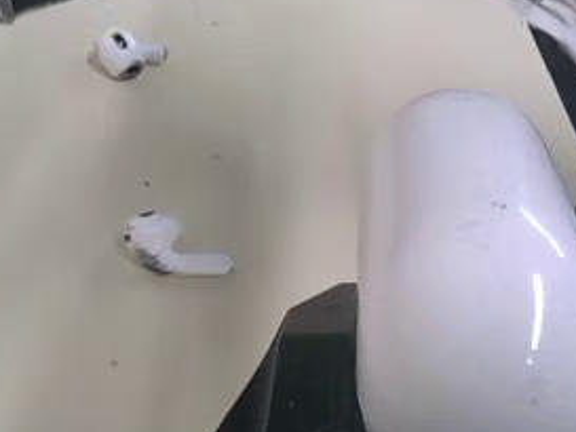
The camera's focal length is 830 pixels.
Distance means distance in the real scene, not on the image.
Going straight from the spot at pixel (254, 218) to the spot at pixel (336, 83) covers 4.8 in.
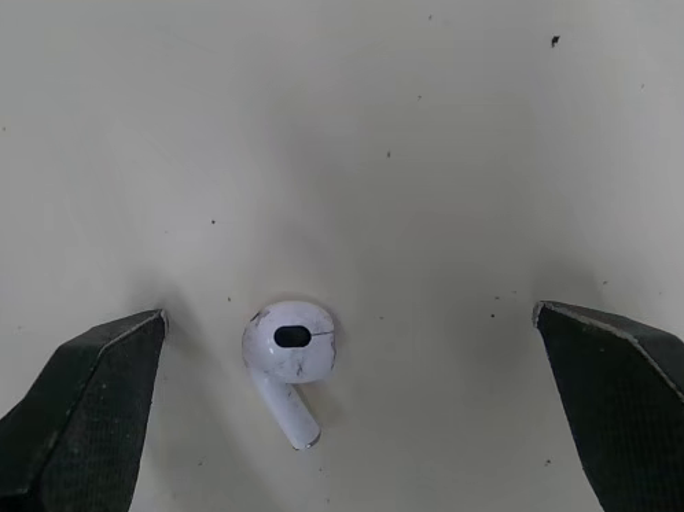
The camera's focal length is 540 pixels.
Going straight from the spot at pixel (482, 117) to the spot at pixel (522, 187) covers 0.6 in.
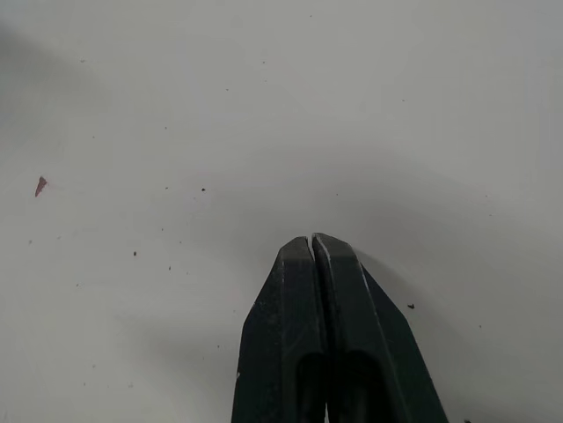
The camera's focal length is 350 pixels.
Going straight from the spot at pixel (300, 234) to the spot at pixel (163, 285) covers 1.8 in.
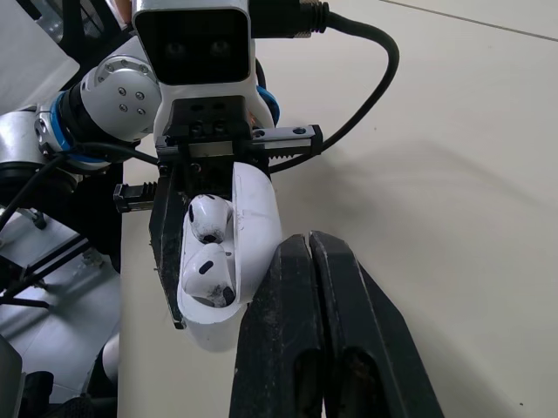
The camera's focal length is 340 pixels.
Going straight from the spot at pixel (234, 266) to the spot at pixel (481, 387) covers 4.9 in.
